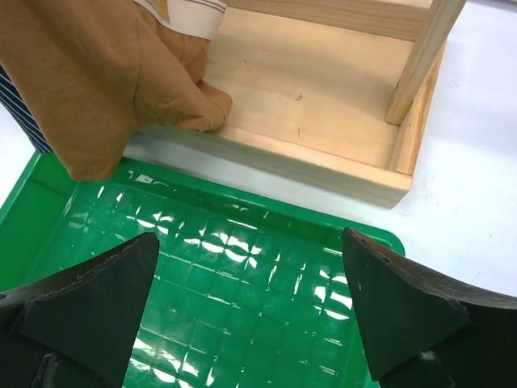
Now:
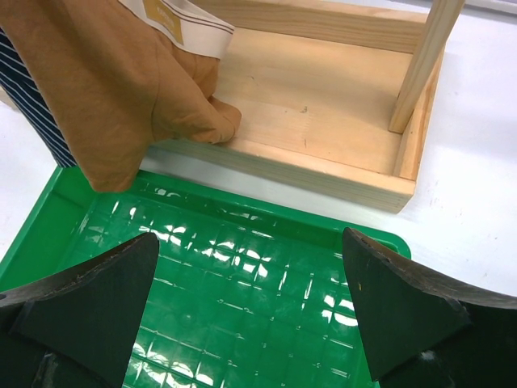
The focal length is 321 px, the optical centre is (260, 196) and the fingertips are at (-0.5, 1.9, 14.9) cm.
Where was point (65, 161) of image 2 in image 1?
[43, 146]
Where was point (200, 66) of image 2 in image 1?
[188, 47]
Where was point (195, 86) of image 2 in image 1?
[182, 68]
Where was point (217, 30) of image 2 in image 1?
[207, 8]
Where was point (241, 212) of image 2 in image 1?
[231, 203]
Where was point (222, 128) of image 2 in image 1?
[210, 115]
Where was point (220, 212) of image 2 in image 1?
[209, 204]
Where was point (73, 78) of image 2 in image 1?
[43, 55]
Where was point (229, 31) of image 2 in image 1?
[220, 9]
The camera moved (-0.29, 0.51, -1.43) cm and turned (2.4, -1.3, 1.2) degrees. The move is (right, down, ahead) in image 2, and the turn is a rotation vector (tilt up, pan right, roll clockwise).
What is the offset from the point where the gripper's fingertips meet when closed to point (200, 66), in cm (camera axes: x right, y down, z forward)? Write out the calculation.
Match in image 1: (188, 47)
Lens distortion: small
With the camera's turn undone = (188, 47) rotated by (-2.4, 1.3, -1.2) degrees = (194, 65)
Disparity in x = 194 - 200 = -6 px, too small to triangulate
Estimated depth ≈ 29.9 cm
Right of the camera = (x - centre x) * depth / focal length = (200 - 260) * 29.9 / 321 = -5.6 cm
Down from the camera = (y - centre y) * depth / focal length = (66 - 196) * 29.9 / 321 = -12.1 cm
Offset = (right, down, depth) - fingertips = (-5.6, -12.1, 29.9) - (-0.5, 1.9, 14.9) = (-5.1, -14.0, 15.0) cm
Would the fingertips close on that exact spot? no
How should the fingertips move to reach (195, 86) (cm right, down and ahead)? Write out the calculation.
Match in image 1: (182, 68)
Lens distortion: small
With the camera's turn undone = (182, 68) rotated by (-2.4, 1.3, -1.2) degrees = (188, 86)
Disparity in x = 188 - 195 = -7 px, too small to triangulate
Estimated depth ≈ 25.0 cm
Right of the camera = (x - centre x) * depth / focal length = (195 - 260) * 25.0 / 321 = -5.1 cm
Down from the camera = (y - centre y) * depth / focal length = (86 - 196) * 25.0 / 321 = -8.6 cm
Offset = (right, down, depth) - fingertips = (-5.1, -8.6, 25.0) - (-0.5, 1.9, 14.9) = (-4.6, -10.5, 10.1) cm
Would the fingertips close on that exact spot? no
